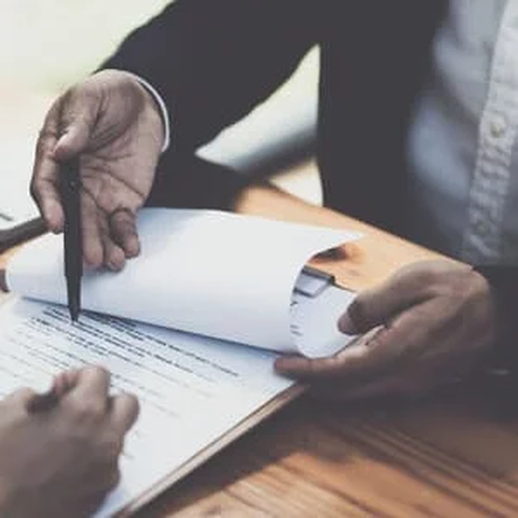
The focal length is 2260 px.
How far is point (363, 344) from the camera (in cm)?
130.3
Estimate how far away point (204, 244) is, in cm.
136.3
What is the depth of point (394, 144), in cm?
164.1
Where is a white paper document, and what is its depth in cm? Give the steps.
Location: (201, 278)
Edge pixels: (11, 268), (349, 296)
Size in pixels = √((349 - 11)² + (296 - 268)²) = 339 px
True size ≈ 20.1 cm
Distance = focal length · true size / size in pixels = 2260 · 20.1 / 339 = 134.0 cm
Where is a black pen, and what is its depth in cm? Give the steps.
Location: (73, 235)
Edge pixels: (71, 161), (75, 320)
Size in pixels = √((75 - 71)² + (320 - 161)²) = 159 px
True size ≈ 9.6 cm
Distance = focal length · true size / size in pixels = 2260 · 9.6 / 159 = 136.5 cm
